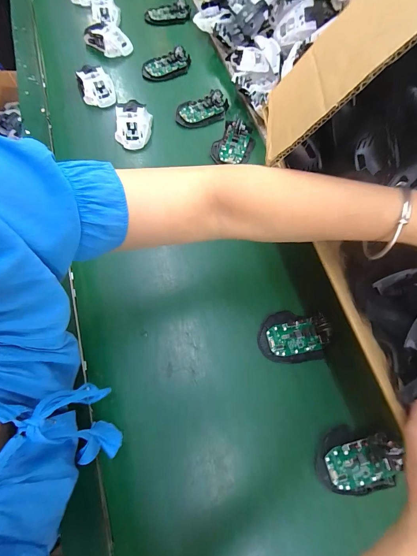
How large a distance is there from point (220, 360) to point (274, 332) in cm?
8.9

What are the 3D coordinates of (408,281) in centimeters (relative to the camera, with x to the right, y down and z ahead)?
(21.1, 0.6, 28.5)

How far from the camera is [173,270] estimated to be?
418mm

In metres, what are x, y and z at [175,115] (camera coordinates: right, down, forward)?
(-0.070, -0.326, 0.543)

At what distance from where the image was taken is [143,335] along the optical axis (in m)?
0.375

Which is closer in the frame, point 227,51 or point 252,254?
point 252,254

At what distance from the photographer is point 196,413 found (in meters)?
0.359

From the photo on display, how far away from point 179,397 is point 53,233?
271mm

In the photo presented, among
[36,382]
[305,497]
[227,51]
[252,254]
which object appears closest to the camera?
[36,382]

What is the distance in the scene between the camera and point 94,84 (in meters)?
0.533

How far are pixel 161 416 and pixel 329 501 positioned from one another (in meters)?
0.230

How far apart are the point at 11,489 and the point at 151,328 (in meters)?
0.220

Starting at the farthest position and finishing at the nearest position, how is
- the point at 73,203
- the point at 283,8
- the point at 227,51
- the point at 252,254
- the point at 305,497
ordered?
the point at 227,51 → the point at 283,8 → the point at 252,254 → the point at 305,497 → the point at 73,203

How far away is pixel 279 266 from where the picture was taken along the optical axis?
426mm

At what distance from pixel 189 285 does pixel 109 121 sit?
41.2cm

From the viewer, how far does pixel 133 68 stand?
1.980 feet

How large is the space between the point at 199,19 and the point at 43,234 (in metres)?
0.731

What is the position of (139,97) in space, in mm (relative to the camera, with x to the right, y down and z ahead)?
(-147, -373, 560)

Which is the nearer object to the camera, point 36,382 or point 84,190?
point 84,190

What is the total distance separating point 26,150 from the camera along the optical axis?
0.179 m

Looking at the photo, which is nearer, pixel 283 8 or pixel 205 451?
pixel 205 451

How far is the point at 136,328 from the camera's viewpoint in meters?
0.379

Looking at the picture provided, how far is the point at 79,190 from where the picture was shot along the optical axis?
0.201 meters
